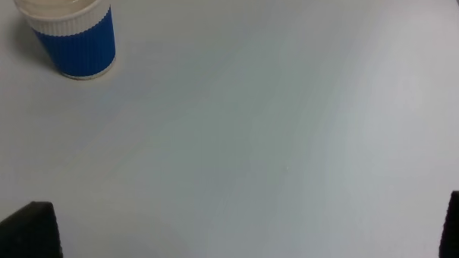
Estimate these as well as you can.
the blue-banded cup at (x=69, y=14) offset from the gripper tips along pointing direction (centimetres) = 27.0
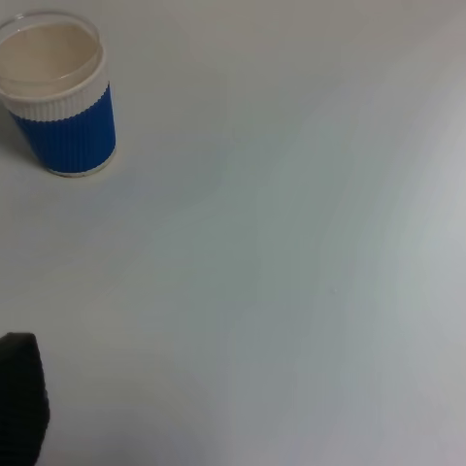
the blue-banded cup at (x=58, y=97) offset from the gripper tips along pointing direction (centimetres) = 27.1
